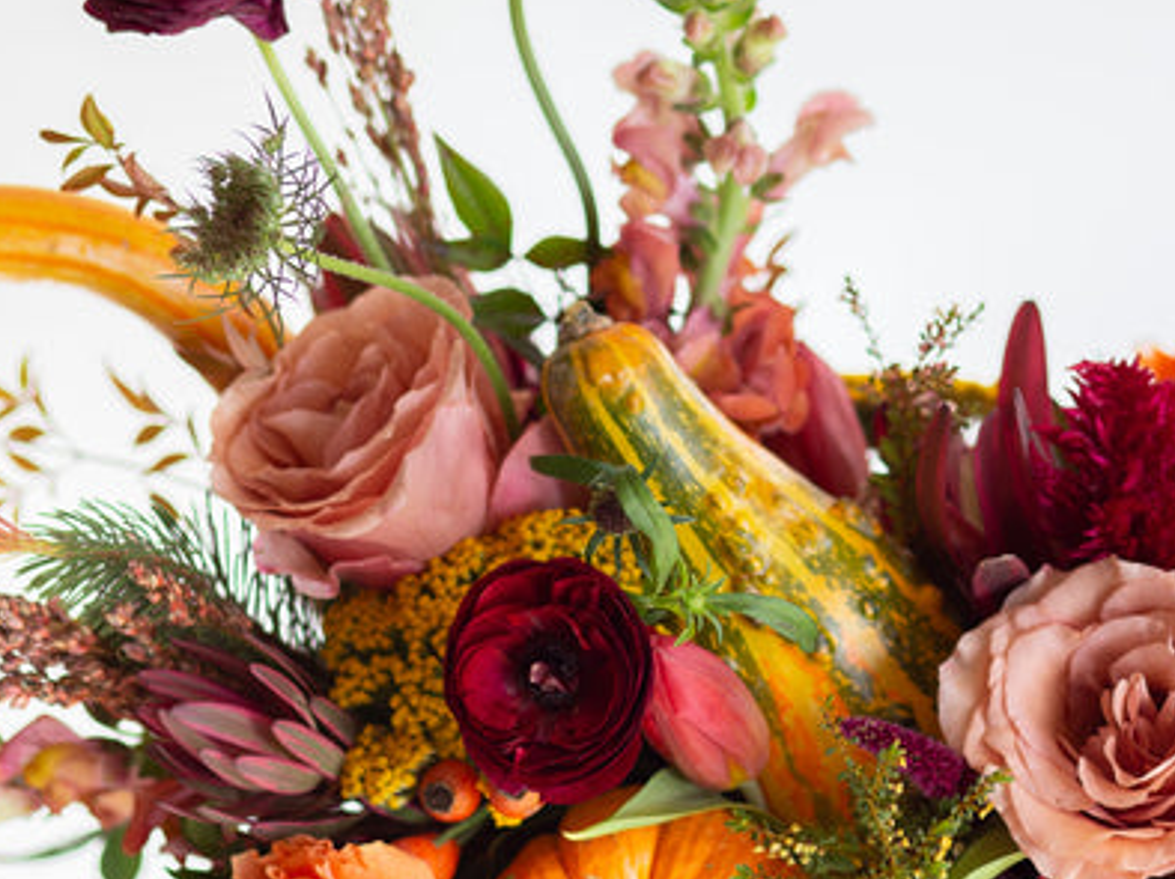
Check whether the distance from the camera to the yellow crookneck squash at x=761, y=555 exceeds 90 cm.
no
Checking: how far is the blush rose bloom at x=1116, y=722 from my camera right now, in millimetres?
roughly 561 mm
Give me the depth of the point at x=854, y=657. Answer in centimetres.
roughly 61.0 cm
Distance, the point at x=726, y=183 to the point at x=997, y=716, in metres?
roughly 0.155 m
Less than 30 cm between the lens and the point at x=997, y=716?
no
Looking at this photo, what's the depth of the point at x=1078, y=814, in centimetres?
roughly 56.7 cm
